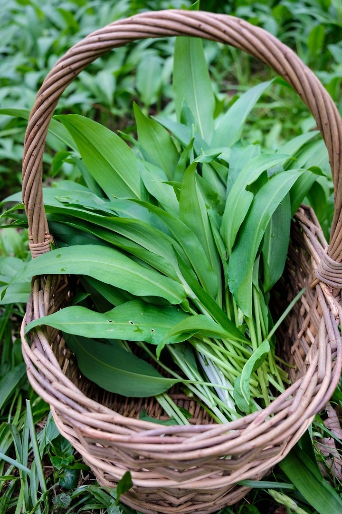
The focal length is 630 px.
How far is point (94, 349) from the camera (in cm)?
56.9
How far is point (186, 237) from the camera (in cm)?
55.9
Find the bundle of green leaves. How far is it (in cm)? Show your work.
Position in the image: (177, 247)
Edges: (168, 413), (189, 40)
Size in the image = sqrt((189 - 168)^2 + (413 - 40)^2) = 374 px
Physical size ≈ 33.6 cm
Depth = focal length * physical size / size in the image = 630 * 33.6 / 374 = 56.6 cm
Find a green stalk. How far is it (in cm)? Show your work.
Position in the image: (259, 370)
Edges: (249, 318), (268, 404)
Size in the image = sqrt((268 - 249)^2 + (404 - 318)^2) = 88 px
Physical size ≈ 7.6 cm
Depth = focal length * physical size / size in the image = 630 * 7.6 / 88 = 54.4 cm
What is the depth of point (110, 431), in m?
0.444
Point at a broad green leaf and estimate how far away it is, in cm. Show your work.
Position in the image: (104, 271)
Edges: (35, 258), (181, 286)
Size in the image = sqrt((181 - 35)^2 + (286 - 258)^2) = 149 px
Physical size ≈ 12.6 cm
Depth = focal length * physical size / size in the image = 630 * 12.6 / 149 = 53.3 cm
